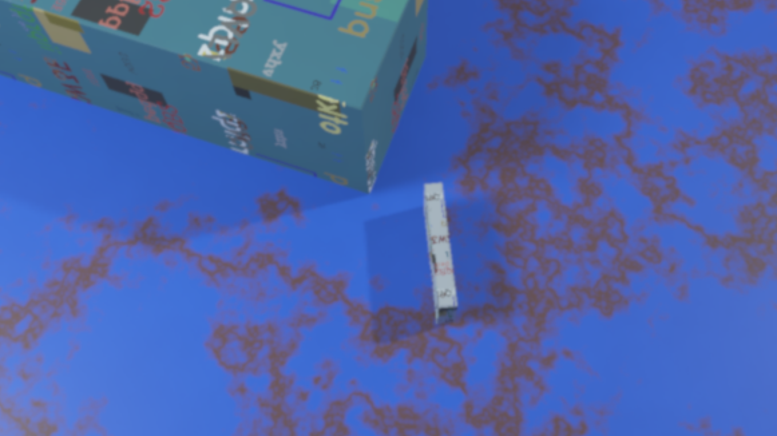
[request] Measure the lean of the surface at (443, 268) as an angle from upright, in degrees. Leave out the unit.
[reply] 90
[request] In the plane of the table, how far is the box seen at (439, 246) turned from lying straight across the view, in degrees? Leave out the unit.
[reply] 85
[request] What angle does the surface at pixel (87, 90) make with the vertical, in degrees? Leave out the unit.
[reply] 0
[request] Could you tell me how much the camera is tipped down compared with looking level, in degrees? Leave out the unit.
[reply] 67
